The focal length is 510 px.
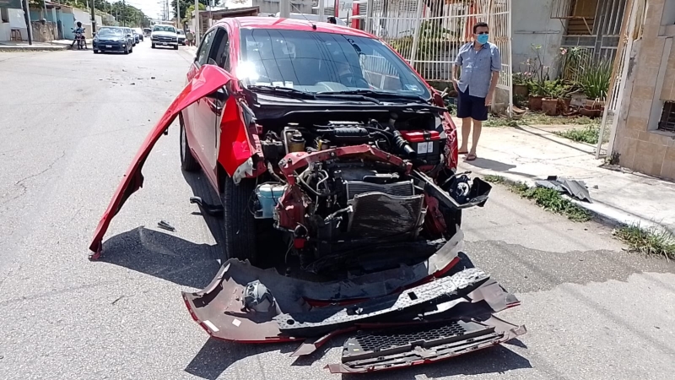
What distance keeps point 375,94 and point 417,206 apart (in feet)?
4.04

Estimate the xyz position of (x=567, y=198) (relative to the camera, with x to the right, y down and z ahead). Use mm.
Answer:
(2580, 99, 5711)

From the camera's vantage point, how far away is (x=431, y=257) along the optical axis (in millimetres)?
3682

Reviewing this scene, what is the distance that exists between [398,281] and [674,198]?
13.8 ft

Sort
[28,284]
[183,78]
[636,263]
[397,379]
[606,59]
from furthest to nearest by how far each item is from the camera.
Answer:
[183,78]
[606,59]
[636,263]
[28,284]
[397,379]

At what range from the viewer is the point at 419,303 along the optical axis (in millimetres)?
3098

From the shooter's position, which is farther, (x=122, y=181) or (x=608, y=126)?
(x=608, y=126)

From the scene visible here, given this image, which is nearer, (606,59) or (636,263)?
(636,263)

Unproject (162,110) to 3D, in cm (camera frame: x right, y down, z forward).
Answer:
(-366, -167, 1063)

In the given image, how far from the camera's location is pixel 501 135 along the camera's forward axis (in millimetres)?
9234

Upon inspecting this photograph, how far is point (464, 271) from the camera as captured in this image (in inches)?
135

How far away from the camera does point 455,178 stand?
4.09 m

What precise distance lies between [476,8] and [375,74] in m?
7.20

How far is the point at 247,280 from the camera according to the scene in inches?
134

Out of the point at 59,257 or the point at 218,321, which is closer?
the point at 218,321

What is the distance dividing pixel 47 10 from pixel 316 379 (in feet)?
163

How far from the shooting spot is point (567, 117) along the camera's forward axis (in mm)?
10781

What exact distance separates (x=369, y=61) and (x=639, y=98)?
420 cm

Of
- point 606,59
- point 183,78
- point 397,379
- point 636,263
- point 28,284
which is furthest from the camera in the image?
point 183,78

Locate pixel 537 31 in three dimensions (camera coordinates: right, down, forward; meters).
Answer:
(4.97, -3.92, 12.62)

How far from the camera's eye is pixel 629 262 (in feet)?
14.7

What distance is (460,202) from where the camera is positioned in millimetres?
3879

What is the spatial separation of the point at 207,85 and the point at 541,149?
6111 mm
